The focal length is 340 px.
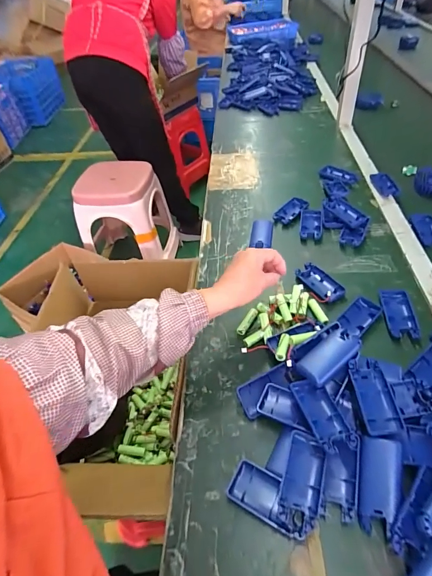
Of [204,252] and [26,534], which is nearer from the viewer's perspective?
[26,534]

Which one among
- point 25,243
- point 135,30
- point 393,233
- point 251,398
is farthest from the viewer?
point 25,243

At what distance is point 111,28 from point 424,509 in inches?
65.44

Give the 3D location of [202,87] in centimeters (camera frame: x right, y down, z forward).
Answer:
(-8.9, -137.9, 230.3)

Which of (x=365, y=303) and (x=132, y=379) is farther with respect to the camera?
(x=365, y=303)

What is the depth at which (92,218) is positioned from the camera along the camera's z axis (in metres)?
1.477

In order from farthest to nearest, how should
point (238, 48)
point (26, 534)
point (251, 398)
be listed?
point (238, 48), point (251, 398), point (26, 534)

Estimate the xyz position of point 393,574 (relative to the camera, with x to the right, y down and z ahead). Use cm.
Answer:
(17.6, 28.1, 34.9)

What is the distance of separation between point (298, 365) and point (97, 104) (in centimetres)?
157.3

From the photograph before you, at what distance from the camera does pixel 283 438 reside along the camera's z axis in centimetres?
43.3

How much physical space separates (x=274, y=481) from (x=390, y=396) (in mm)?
176

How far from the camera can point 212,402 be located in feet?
1.617

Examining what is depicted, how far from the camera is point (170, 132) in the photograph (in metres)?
2.003

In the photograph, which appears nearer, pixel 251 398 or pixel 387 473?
pixel 387 473

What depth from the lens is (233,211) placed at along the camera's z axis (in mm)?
808

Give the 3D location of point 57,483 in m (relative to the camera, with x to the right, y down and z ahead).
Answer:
(-0.110, 0.135, 0.250)

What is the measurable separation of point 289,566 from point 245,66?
1850 millimetres

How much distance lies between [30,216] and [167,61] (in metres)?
1.394

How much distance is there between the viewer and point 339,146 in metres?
1.013

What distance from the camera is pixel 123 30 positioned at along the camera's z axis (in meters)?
1.297

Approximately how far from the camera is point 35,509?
0.235 metres

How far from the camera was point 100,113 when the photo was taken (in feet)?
5.181

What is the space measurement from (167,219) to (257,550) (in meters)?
1.700
